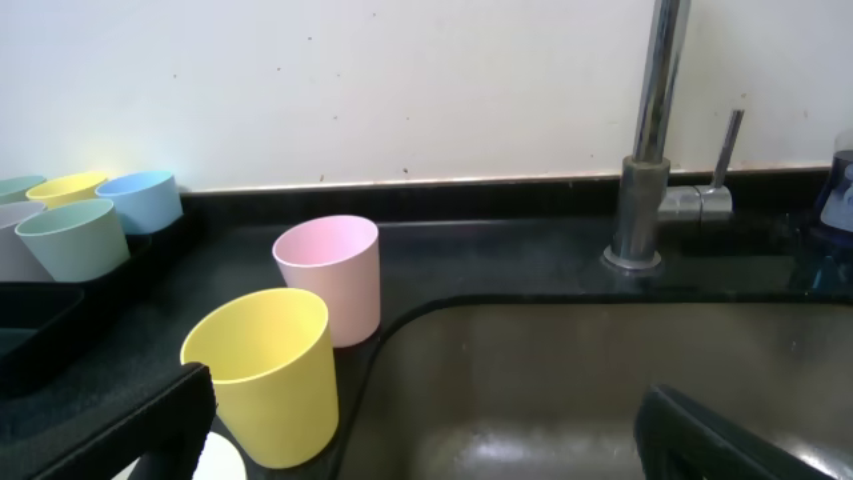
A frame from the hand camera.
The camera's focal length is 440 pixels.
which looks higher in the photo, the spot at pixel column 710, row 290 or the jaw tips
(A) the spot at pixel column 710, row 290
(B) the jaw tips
A
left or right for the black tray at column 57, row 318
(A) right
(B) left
B
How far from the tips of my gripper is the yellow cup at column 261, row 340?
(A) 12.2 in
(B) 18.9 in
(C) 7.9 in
C
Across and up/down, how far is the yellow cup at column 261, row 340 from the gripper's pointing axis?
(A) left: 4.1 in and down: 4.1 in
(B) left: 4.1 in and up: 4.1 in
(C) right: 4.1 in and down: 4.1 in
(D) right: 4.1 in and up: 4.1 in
A
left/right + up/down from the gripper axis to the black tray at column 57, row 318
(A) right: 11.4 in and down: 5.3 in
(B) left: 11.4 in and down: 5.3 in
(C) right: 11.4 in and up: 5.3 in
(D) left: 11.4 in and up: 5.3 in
B
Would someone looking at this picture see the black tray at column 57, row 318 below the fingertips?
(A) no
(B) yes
A
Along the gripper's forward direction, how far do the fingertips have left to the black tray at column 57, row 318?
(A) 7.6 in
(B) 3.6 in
A
